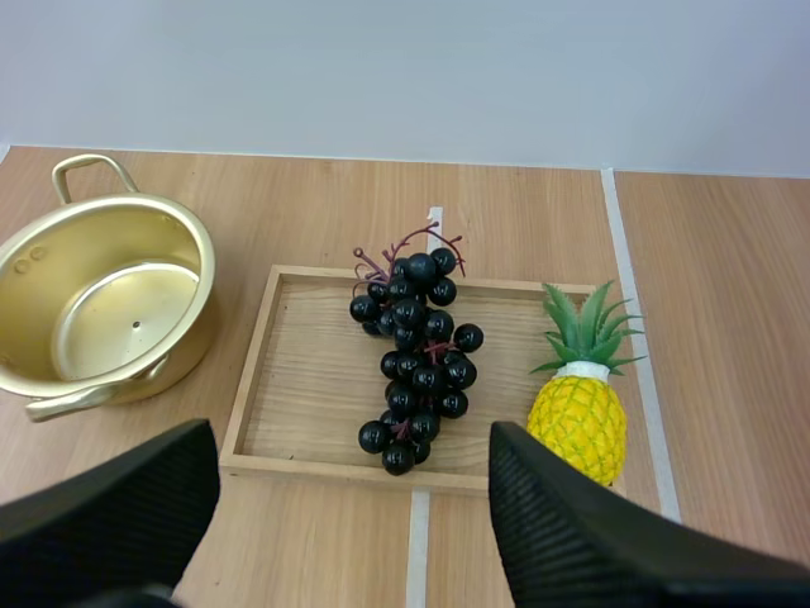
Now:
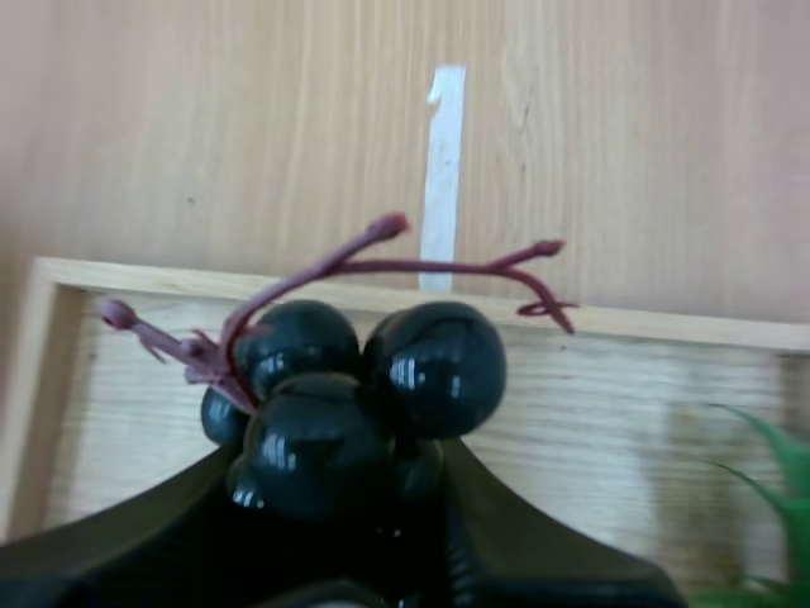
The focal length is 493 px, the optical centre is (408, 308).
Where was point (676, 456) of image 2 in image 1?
[536, 341]
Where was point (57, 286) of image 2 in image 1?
[279, 275]
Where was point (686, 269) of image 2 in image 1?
[538, 277]
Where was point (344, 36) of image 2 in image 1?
[392, 196]
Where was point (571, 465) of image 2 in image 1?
[492, 344]
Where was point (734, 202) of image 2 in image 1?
[556, 253]
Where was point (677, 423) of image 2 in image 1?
[535, 328]
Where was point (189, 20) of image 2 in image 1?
[326, 190]
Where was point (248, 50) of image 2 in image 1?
[351, 200]
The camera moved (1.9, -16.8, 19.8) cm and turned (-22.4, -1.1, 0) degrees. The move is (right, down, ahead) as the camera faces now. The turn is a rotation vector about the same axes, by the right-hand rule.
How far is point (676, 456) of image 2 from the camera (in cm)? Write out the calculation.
In image 1: (536, 341)
Lens distortion: small
Without the rotation = (536, 341) rotated by (22.4, 1.1, 0) degrees = (553, 142)
Parallax in y = 142 - 456 = -314 px
Pixels from centre = 142 - 308 = -166 px
Depth = (focal length * move down - pixels from centre * move ahead) / parallax = (493 * (-16.8) - (-166) * 19.8) / (-314) = (-8282.4 - (-3286.8)) / (-314) = -4995.6 / (-314) = 15.9 cm
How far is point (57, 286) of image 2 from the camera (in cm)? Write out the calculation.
In image 1: (279, 275)
Lens distortion: small
Without the rotation = (279, 275) rotated by (22.4, 1.1, 0) degrees = (275, 66)
Parallax in y = 66 - 286 = -220 px
Pixels from centre = 66 - 308 = -242 px
Depth = (focal length * move down - pixels from centre * move ahead) / parallax = (493 * (-16.8) - (-242) * 19.8) / (-220) = (-8282.4 - (-4791.6)) / (-220) = -3490.8 / (-220) = 15.9 cm
